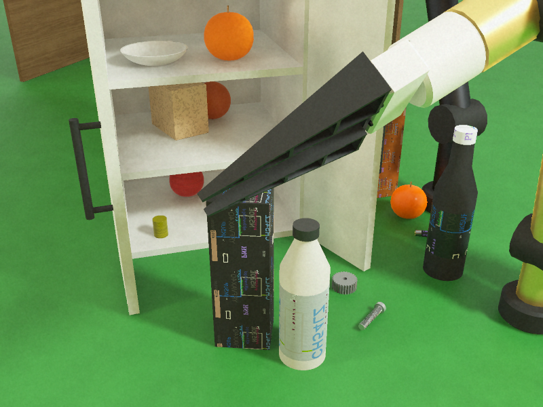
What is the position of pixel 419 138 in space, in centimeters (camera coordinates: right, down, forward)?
(34.6, -15.1, 137.7)

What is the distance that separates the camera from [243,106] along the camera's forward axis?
112.5 centimetres

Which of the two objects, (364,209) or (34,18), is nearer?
(364,209)

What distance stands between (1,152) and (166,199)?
0.476 meters

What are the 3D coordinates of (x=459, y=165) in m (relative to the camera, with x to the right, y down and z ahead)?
(0.258, -0.053, 0.810)

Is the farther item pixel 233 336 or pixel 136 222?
pixel 136 222

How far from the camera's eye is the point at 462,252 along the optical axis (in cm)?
86.6

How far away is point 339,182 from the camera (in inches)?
34.81

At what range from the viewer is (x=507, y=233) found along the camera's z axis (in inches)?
39.58

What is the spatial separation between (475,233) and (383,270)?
0.205 metres

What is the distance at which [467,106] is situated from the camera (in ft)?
3.228

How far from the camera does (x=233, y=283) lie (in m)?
0.708

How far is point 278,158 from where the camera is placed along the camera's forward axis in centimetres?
35.8

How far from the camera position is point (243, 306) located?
2.372 ft

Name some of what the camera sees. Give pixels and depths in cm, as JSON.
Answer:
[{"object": "box", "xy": [243, 272], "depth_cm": 69.9}, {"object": "bolt", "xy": [372, 315], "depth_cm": 79.6}, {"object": "bowl", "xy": [154, 51], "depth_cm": 91.5}, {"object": "bottle", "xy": [453, 210], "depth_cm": 82.8}]

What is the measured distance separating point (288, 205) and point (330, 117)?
705 millimetres

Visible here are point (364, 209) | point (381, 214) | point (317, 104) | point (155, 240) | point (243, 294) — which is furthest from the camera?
point (381, 214)

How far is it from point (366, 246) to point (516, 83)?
1132 millimetres
